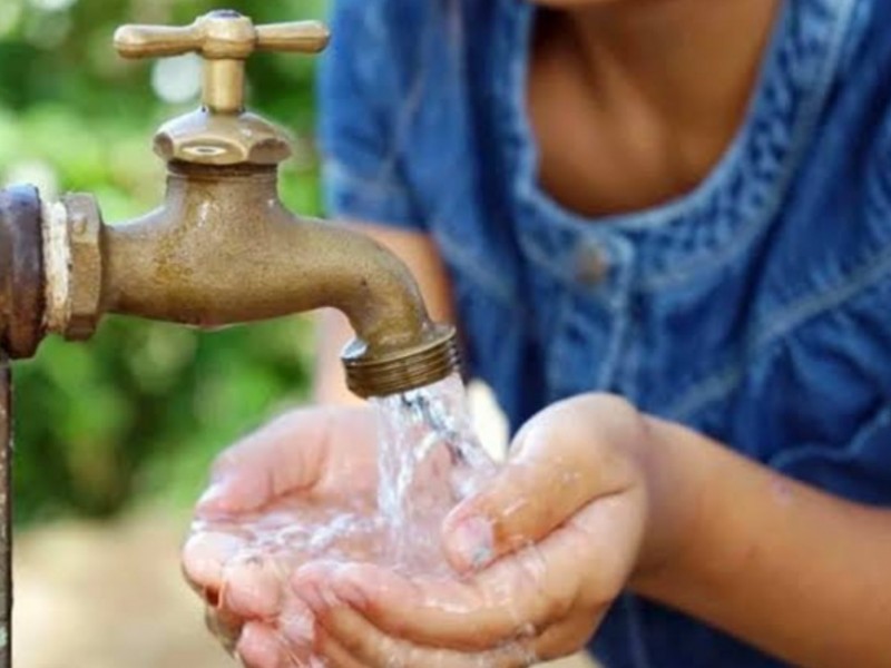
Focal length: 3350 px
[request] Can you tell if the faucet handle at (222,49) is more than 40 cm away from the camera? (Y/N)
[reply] Y
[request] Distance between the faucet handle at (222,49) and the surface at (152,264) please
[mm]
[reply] about 54 mm
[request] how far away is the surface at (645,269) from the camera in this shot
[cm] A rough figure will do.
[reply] about 107 cm
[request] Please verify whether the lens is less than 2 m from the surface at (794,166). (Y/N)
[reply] Y
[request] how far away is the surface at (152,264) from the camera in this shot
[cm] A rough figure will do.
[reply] about 79 cm
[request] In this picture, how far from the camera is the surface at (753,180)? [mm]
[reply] about 1046 mm
